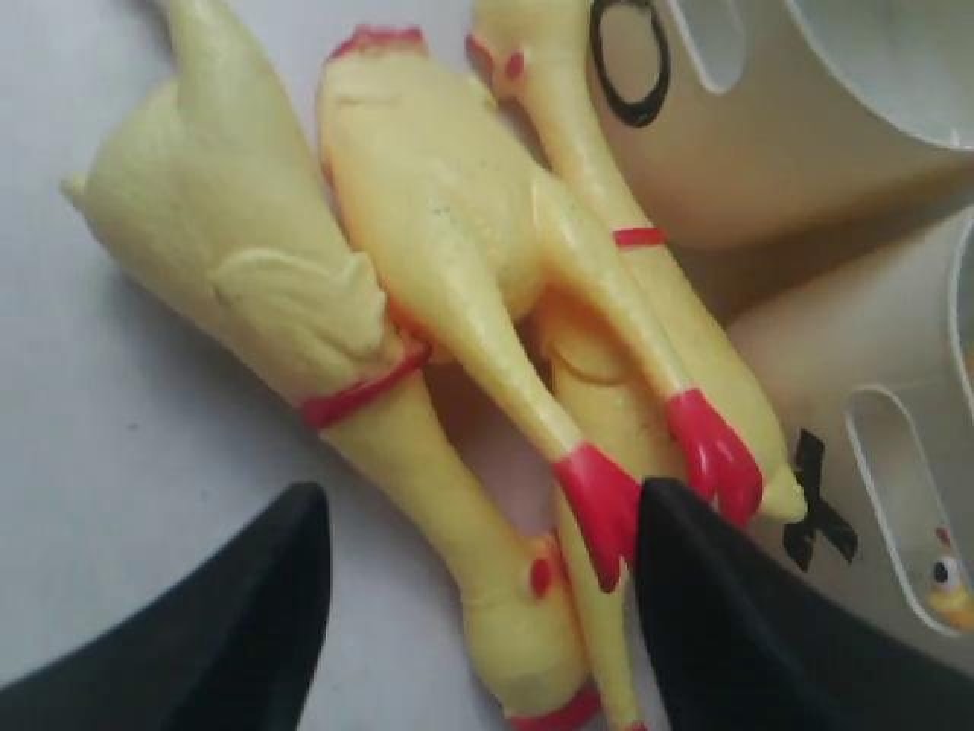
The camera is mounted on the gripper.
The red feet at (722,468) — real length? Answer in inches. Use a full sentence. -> The longest measurement of the red feet at (722,468) is around 1.6 in.
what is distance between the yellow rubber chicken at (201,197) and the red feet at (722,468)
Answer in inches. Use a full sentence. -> The distance from the yellow rubber chicken at (201,197) to the red feet at (722,468) is 6.8 in.
